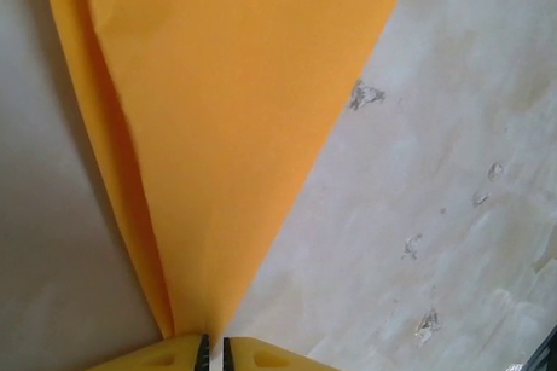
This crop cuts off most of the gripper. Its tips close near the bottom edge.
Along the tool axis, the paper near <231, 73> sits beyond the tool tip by 1 centimeter.
